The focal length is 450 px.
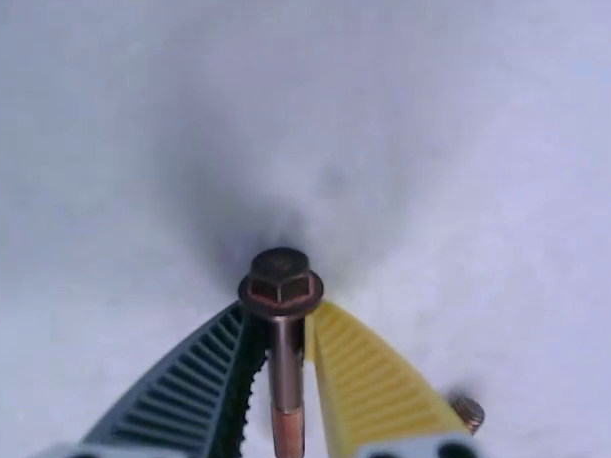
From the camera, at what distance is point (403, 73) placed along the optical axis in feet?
0.34

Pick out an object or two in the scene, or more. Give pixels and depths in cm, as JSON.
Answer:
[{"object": "held bolt", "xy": [283, 289], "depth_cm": 10.4}]

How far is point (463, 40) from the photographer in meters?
0.10

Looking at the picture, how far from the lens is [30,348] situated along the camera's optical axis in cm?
13.0

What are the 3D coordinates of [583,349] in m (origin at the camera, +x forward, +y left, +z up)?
(0.131, -0.081, -0.035)

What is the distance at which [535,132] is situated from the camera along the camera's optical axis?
10.8 cm

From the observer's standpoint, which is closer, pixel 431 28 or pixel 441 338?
pixel 431 28

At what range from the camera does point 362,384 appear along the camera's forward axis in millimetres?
92

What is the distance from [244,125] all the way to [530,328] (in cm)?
9.7

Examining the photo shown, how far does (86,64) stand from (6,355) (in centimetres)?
8.7

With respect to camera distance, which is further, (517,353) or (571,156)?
(517,353)

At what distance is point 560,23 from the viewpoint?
0.10 m

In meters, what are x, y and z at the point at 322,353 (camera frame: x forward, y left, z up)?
(0.103, -0.004, -0.028)

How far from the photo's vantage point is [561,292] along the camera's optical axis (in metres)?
0.12

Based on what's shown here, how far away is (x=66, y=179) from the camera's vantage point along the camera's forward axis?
0.11m

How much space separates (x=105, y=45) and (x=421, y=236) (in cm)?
8.8
